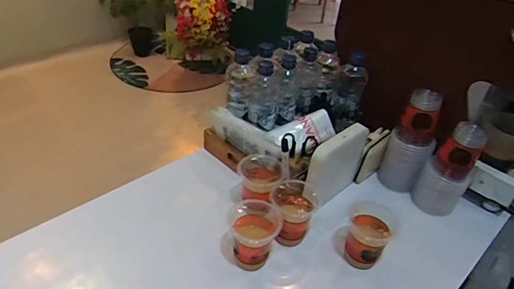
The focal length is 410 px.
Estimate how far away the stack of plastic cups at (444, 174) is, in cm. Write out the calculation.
Opposite edges: (477, 125), (423, 211)
True size: about 20.8 cm
Size in the image = sqrt((477 - 423)^2 + (211 - 125)^2) = 102 px
Depth = focal length * true size / size in the image = 410 * 20.8 / 102 = 83.6 cm
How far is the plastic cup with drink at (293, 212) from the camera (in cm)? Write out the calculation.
Opposite edges: (291, 179), (291, 246)
True size: about 12.4 cm
Size in the image = 246 - 179 = 67 px
Depth = focal length * true size / size in the image = 410 * 12.4 / 67 = 75.9 cm
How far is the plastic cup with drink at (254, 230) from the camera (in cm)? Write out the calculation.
Opposite edges: (254, 199), (254, 270)
True size: about 12.3 cm
Size in the image = 270 - 199 = 71 px
Depth = focal length * true size / size in the image = 410 * 12.3 / 71 = 71.0 cm
